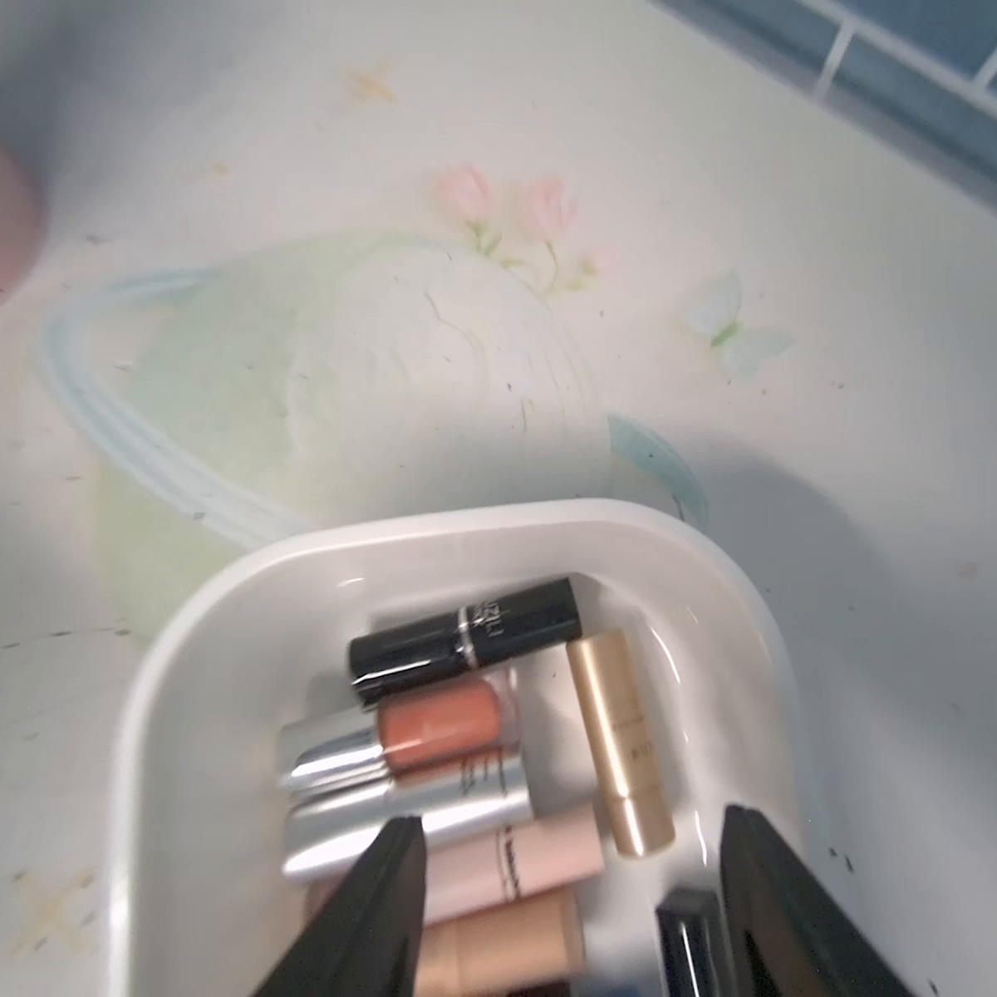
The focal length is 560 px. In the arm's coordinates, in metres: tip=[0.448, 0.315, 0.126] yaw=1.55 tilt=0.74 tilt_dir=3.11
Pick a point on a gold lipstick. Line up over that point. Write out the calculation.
Gold lipstick: pixel (621, 743)
Spot straight below the gripper: (559, 759)
Offset right in the picture ≈ 0.020 m
Offset up in the picture ≈ 0.006 m
Picture right, in the arm's axes = (cos(yaw), sin(yaw)) = (cos(1.55), sin(1.55)) = (0.021, 1.000)
Picture up, in the arm's axes = (-sin(yaw), cos(yaw)) = (-1.000, 0.021)
Move = offset right * picture right + offset up * picture up = 0.020 * (0.021, 1.000) + 0.006 * (-1.000, 0.021) = (-0.006, 0.020) m
Target = tip + move = (0.448, 0.315) + (-0.006, 0.020) = (0.442, 0.335) m
Length of the move = sqrt((-0.006)^2 + 0.020^2) = 0.021 m
Lined up before the move (within 0.02 m)? 0.021 >= 0.02, so no
